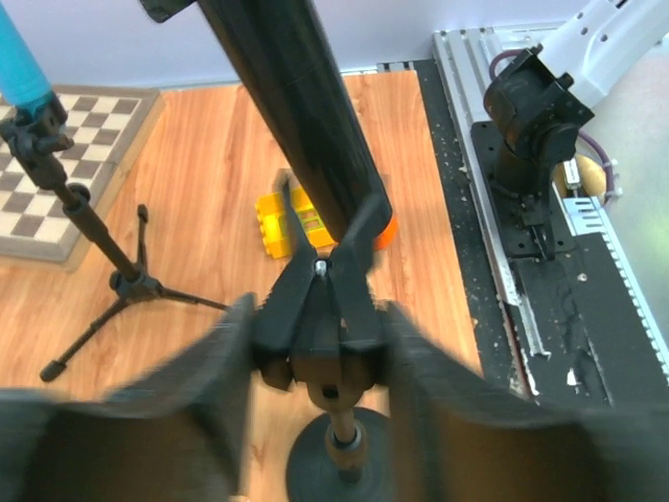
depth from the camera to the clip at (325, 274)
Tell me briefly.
The depth is 13.9 cm.

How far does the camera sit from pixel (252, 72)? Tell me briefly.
Approximately 15.5 cm.

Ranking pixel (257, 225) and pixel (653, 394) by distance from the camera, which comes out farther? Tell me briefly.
Pixel (257, 225), I'd say.

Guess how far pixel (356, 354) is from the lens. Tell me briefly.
That's 10.8 cm.

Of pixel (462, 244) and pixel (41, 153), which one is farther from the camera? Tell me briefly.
It's pixel (462, 244).

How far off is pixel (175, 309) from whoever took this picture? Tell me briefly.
Roughly 46.6 cm.

